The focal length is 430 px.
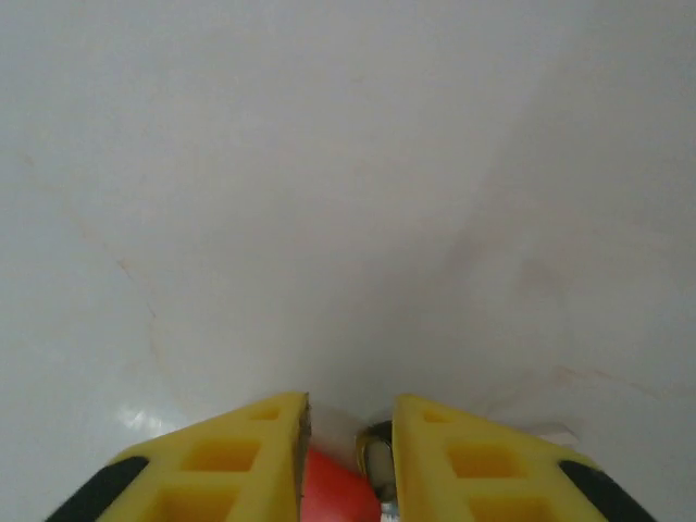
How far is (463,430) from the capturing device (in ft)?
0.241

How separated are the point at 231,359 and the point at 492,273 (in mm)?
73

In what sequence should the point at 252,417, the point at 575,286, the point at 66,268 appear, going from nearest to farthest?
the point at 252,417
the point at 575,286
the point at 66,268

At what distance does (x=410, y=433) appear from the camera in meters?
0.077

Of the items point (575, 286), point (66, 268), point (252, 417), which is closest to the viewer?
point (252, 417)

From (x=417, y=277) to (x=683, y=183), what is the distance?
0.068 metres

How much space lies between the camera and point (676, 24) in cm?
10.4

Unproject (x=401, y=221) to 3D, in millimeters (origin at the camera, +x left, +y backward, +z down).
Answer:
(-15, -112, -10)

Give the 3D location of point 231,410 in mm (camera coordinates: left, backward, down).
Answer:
(32, -117, 41)

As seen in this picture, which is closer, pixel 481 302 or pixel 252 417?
pixel 252 417

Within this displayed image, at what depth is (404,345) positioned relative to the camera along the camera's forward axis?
111 mm

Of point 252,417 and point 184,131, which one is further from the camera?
point 184,131

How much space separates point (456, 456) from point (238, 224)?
0.080 m

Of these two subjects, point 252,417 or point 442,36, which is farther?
point 442,36

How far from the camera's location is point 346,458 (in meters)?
0.112

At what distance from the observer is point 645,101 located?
0.343ft

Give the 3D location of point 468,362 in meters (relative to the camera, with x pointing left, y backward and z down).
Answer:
(-0.031, -0.108, 0.026)

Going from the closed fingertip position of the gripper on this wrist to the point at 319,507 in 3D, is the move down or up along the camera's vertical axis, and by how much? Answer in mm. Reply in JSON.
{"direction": "down", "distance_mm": 27}

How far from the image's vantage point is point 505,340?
0.107 m

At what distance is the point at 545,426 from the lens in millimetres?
105

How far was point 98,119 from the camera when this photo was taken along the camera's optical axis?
0.126m

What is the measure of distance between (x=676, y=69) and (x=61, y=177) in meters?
0.170

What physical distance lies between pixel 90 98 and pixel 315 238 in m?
0.081

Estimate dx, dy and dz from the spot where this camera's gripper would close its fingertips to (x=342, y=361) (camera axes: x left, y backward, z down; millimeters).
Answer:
(2, -19, -7)

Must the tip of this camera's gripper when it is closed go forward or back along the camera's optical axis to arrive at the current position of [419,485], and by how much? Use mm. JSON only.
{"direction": "back", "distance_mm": 25}

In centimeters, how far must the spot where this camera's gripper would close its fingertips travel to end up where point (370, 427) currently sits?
2.1
